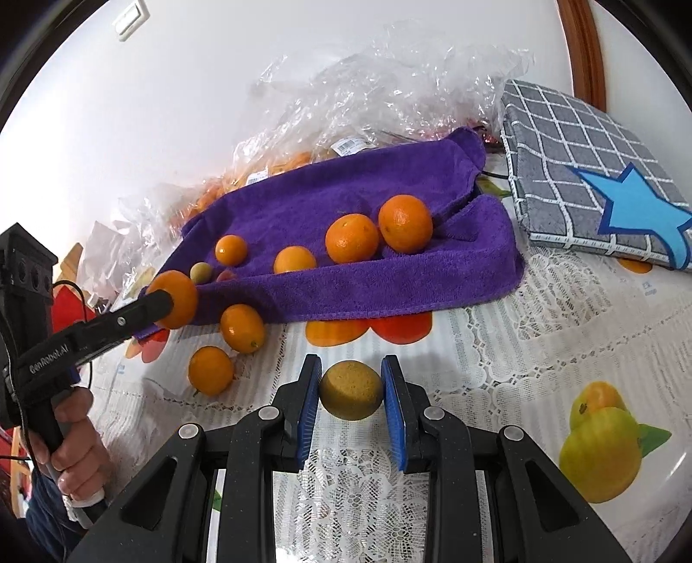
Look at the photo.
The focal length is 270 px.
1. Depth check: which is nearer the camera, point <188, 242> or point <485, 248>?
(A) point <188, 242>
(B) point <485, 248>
(B)
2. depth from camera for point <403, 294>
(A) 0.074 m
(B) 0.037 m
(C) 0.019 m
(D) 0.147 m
(D)
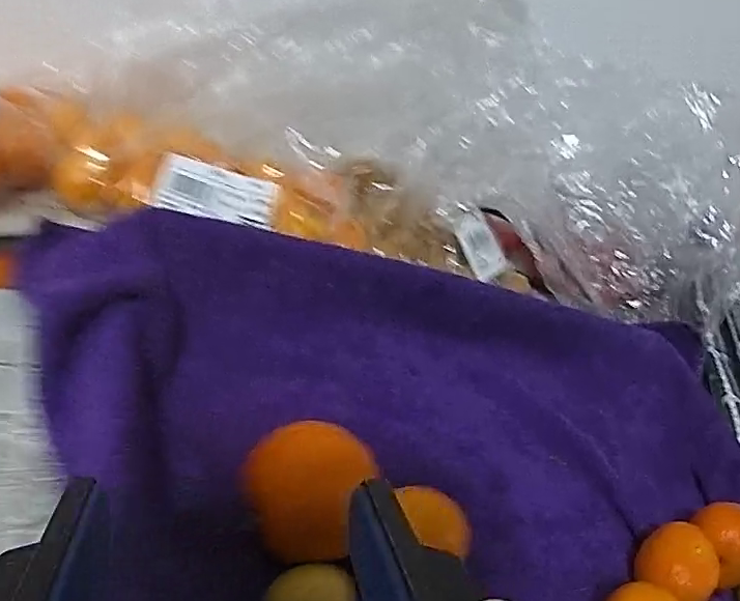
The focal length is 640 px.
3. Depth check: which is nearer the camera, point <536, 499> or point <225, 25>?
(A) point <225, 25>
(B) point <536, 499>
(B)
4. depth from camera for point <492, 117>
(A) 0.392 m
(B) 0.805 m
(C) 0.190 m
(A)
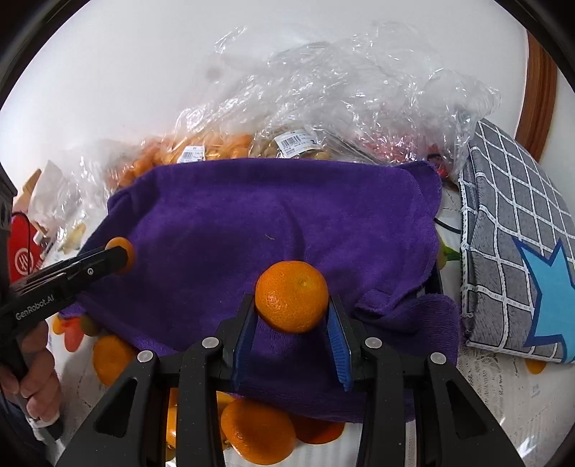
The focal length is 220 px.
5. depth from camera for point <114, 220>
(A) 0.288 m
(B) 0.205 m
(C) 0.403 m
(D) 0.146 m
(B)
